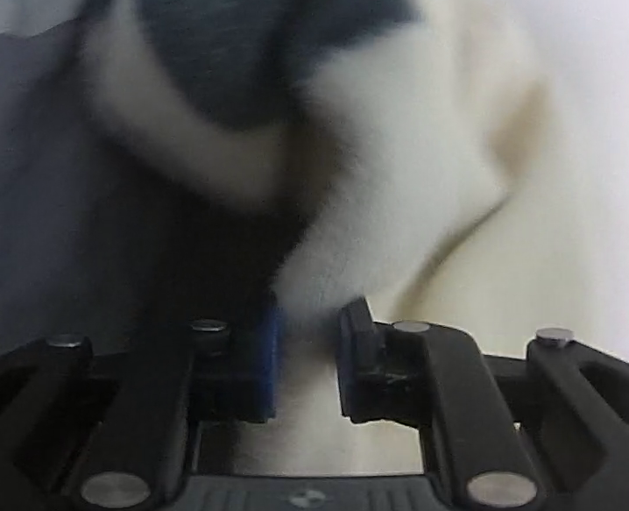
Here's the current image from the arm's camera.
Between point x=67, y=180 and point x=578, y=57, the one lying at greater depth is point x=578, y=57.
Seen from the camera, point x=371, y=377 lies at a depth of 10.4 cm.
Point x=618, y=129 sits 124.8 cm from the camera.
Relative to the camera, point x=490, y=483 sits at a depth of 6.6 cm.
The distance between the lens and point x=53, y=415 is 8.0 cm.
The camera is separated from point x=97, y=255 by 23.6 cm.
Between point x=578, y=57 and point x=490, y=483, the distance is 133.4 cm.
